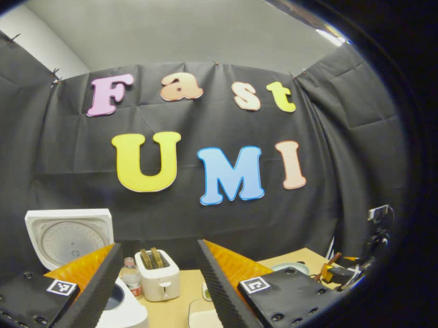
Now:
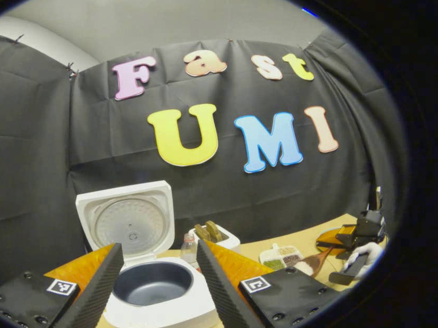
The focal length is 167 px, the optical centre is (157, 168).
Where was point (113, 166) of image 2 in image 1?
[73, 182]
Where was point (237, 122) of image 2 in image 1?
[200, 153]
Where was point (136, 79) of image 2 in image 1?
[110, 97]
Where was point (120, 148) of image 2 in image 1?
[82, 166]
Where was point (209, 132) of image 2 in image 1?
[169, 161]
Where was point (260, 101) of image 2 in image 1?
[230, 133]
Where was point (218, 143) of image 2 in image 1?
[177, 173]
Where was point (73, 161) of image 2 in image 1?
[38, 170]
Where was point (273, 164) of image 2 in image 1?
[232, 198]
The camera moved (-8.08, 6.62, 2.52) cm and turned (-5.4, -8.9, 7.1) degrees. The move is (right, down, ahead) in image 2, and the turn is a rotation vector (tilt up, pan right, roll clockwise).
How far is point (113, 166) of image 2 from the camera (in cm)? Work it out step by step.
Same point in image 1: (73, 182)
Lens distortion: too large to triangulate
Estimated depth ≈ 89.2 cm
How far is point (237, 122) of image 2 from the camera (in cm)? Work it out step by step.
Same point in image 1: (200, 153)
Lens distortion: too large to triangulate
Estimated depth ≈ 76.1 cm
